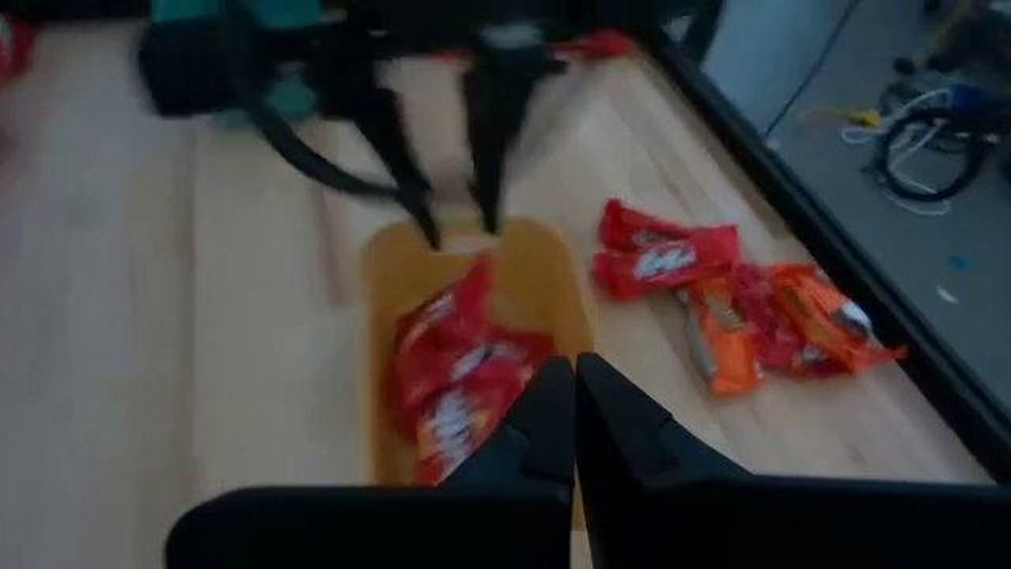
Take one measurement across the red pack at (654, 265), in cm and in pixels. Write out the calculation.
Real size ≈ 8.7 cm
Edge pixels: (598, 280), (737, 245)
Size in the image = √((737 - 598)² + (280 - 245)²) = 143 px
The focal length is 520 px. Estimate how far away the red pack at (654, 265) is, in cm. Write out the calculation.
Distance = focal length × real size / size in the image = 520 × 8.7 / 143 = 31.6 cm
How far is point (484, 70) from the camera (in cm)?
19.6
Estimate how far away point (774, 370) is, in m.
0.294
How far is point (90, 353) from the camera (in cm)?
26.0
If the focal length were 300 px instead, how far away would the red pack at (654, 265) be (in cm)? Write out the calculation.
Distance = focal length × real size / size in the image = 300 × 8.7 / 143 = 18.3 cm
